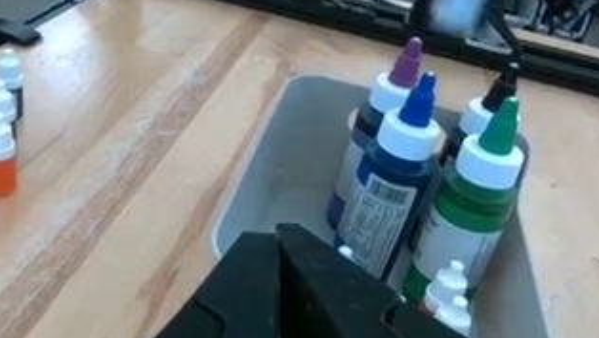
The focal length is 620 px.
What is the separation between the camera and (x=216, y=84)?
51.7 cm

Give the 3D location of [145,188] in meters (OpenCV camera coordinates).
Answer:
(-0.096, 0.012, 0.375)

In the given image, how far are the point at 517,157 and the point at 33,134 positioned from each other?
293mm

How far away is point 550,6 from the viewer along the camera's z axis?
84.25 inches

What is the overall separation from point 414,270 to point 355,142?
0.075 meters

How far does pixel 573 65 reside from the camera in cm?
70.3

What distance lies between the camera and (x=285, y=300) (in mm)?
89

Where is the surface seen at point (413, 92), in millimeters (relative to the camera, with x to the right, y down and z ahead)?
(53, -37, 303)

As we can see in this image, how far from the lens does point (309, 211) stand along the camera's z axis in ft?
1.272

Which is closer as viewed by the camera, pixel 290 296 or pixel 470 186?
pixel 290 296

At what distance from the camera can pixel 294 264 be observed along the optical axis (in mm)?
89

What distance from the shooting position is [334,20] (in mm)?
690

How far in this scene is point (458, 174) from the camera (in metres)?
0.303

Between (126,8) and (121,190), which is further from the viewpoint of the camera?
(126,8)

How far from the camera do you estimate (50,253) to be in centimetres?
30.9

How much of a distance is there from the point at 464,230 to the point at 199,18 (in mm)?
421

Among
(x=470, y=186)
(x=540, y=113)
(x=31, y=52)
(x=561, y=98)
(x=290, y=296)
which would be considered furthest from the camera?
(x=561, y=98)

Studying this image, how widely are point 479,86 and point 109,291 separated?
45.4 centimetres

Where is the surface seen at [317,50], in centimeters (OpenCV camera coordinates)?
(1.6, -12.0, 62.8)

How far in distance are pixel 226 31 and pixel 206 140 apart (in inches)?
8.66

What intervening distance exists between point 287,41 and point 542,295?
41.4 centimetres

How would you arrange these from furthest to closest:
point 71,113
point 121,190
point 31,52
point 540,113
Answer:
point 540,113, point 31,52, point 71,113, point 121,190

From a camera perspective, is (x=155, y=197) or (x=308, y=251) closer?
(x=308, y=251)
